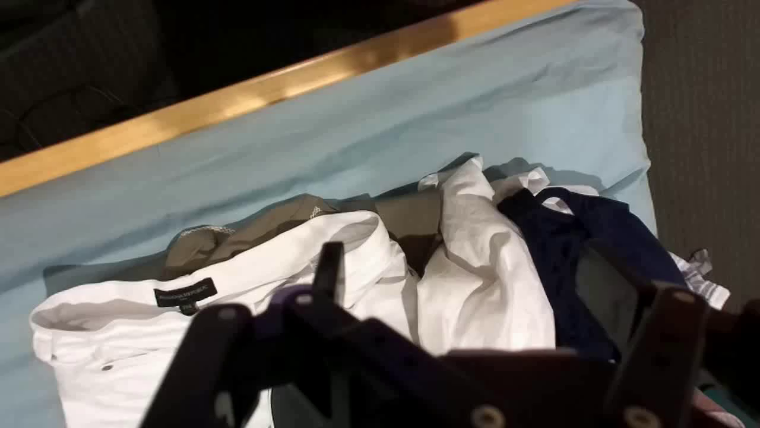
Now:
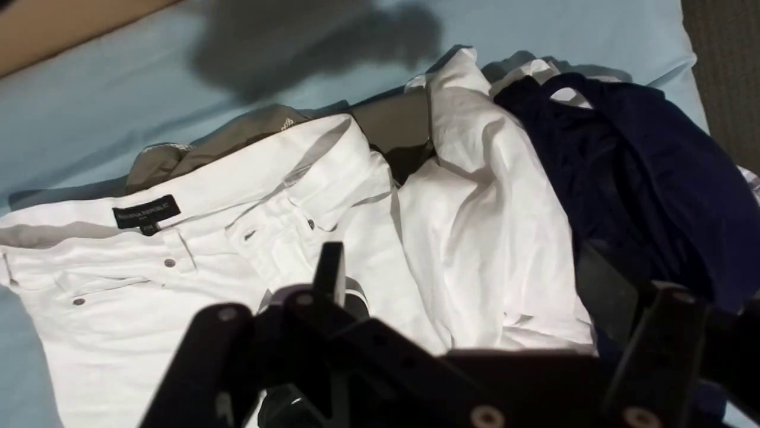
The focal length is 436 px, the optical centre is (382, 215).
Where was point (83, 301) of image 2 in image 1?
[111, 366]
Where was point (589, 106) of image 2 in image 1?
[570, 212]
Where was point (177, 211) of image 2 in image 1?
[214, 292]
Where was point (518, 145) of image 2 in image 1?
[519, 254]
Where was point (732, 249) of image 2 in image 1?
hidden
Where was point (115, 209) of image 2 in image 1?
[157, 290]
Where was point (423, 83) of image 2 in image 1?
[435, 182]
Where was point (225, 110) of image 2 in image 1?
[259, 198]
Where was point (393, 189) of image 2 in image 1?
[408, 275]
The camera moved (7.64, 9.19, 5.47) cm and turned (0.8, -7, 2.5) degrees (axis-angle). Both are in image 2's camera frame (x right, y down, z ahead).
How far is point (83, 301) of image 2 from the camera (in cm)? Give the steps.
Match in image 1: (111, 366)
Lens distortion: small
Corrected for the turn = (111, 366) rotated by (-0.8, 7, -2.5) degrees = (185, 373)
Parallax in x = 185 − 83 = 102 px
Pixels from centre = 185 − 382 = -197 px
Depth = (focal length × move right − pixels from centre × move ahead) ÷ parallax = (436 × 7.64 − (-197) × 5.47) ÷ 102 = (3331.04 − (-1077.59)) ÷ 102 = 4408.63 ÷ 102 = 43.2 cm
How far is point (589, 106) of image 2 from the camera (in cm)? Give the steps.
Match in image 1: (570, 212)
Lens distortion: small
Corrected for the turn = (570, 212) rotated by (-0.8, 7, -2.5) degrees = (637, 208)
Parallax in y = 208 − 106 = 102 px
Pixels from centre = 208 − 215 = -7 px
Depth = (focal length × move down − pixels from centre × move ahead) ÷ parallax = (436 × 9.19 − (-7) × 5.47) ÷ 102 = (4006.84 − (-38.29)) ÷ 102 = 4045.13 ÷ 102 = 39.7 cm
